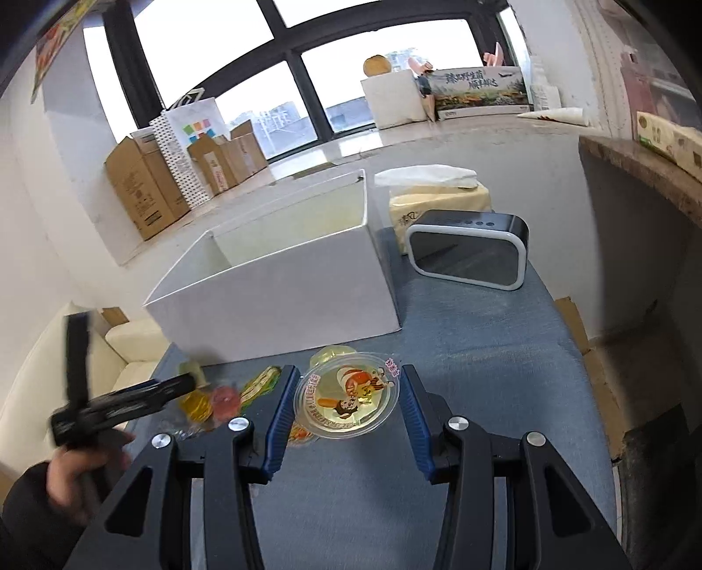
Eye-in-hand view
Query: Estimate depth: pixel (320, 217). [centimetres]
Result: Roughly 39.3 cm
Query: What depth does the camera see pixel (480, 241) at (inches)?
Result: Roughly 9.3 in
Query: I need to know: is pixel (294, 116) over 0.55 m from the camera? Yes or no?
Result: Yes
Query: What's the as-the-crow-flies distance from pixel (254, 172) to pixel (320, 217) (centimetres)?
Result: Roughly 61.6 cm
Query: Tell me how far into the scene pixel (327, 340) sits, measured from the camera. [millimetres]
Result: Roughly 279 mm
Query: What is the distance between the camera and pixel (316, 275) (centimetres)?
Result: Roughly 22.4 cm
